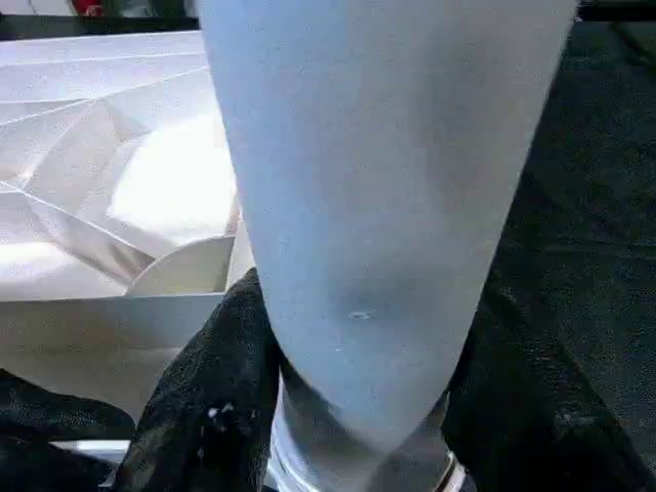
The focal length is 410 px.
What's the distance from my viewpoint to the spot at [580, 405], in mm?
61
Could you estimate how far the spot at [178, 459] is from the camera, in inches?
2.2
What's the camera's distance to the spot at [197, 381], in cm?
6.5
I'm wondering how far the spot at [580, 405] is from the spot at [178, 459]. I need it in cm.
6.0
